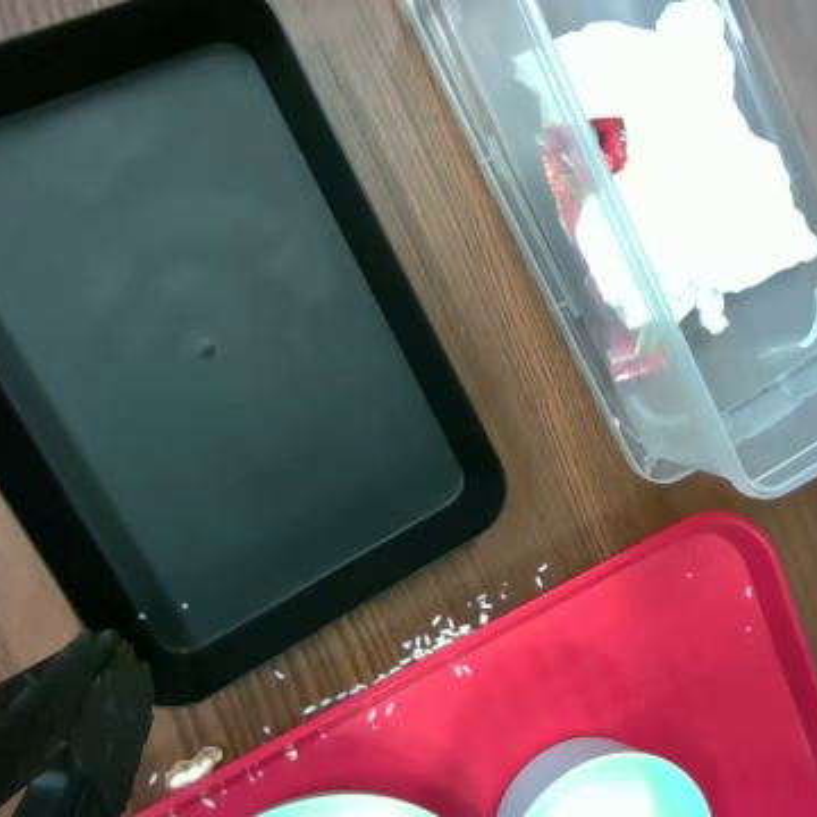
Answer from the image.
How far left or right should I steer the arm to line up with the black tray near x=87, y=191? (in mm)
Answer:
Left 185mm.
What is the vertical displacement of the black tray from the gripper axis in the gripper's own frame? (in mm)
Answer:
Up 16mm.
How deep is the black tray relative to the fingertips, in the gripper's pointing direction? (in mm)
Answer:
267mm.
